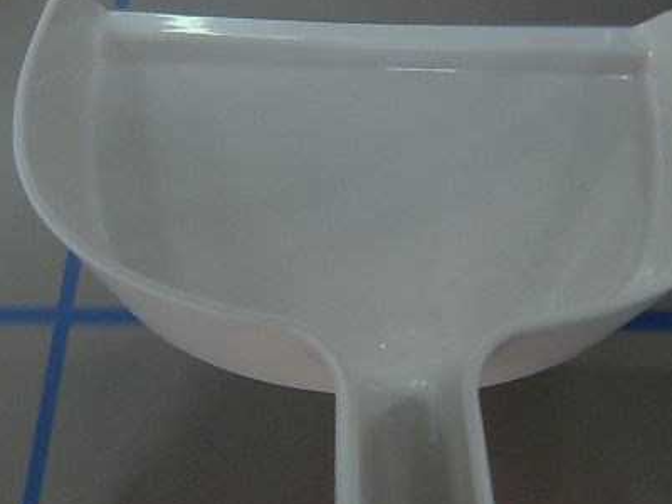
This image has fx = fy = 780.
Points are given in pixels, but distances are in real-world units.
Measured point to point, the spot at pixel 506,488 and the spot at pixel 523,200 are 19.3 cm apart.
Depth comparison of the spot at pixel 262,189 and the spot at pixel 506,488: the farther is the spot at pixel 506,488.
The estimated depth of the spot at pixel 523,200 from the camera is 25.5 cm.
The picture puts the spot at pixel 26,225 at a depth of 50.6 cm.
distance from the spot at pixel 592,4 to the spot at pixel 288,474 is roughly 32.5 cm
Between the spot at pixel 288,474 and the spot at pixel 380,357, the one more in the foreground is the spot at pixel 380,357.
